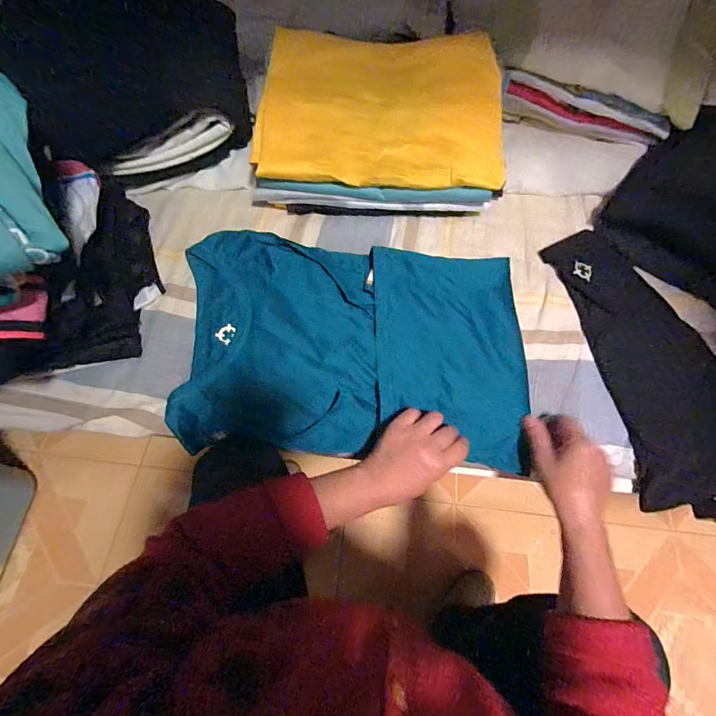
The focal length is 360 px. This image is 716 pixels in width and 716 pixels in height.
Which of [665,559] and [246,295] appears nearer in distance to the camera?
[246,295]

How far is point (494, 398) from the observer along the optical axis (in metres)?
0.444

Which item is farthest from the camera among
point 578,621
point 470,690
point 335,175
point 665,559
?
point 665,559

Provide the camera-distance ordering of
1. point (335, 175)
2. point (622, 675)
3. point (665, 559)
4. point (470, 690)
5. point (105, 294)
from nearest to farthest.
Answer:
1. point (470, 690)
2. point (622, 675)
3. point (105, 294)
4. point (335, 175)
5. point (665, 559)

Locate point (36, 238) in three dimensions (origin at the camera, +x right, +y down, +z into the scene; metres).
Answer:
(-0.264, -0.098, 0.292)

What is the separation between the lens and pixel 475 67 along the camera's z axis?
50.2 cm

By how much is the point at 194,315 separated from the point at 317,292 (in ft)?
0.555

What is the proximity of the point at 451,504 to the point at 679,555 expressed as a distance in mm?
492

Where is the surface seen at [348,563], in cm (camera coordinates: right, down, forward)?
(-2.2, 45.2, 78.3)

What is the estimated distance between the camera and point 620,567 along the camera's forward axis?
79.5 centimetres

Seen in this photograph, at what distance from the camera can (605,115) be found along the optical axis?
1.888 feet

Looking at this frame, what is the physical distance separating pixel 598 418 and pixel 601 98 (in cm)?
50.1

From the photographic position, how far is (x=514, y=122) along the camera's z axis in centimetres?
62.4

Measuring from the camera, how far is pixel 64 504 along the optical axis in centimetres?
79.6

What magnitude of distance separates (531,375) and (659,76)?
0.492m

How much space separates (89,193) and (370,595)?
86.9 centimetres

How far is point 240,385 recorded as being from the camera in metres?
0.465

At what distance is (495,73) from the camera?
1.642 feet

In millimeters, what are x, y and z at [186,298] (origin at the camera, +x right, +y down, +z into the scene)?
(-235, -81, 488)

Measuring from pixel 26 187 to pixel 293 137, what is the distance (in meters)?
0.316

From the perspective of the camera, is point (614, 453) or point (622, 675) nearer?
point (622, 675)

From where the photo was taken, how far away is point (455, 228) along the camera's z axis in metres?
0.561
